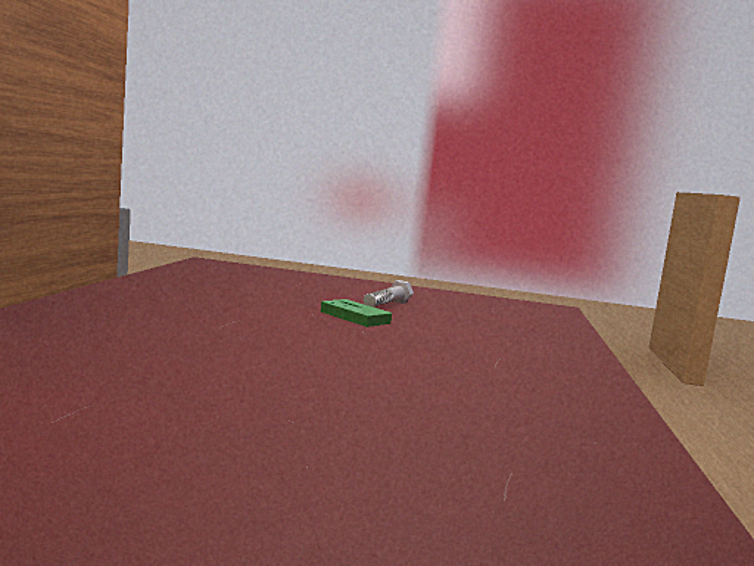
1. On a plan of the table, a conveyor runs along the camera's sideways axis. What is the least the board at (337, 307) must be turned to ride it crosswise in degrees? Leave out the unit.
48
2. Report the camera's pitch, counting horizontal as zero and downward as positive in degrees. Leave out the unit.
9
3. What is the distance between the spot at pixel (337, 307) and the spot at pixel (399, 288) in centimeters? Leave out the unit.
15
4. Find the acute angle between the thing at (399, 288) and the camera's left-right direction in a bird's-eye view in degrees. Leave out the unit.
64
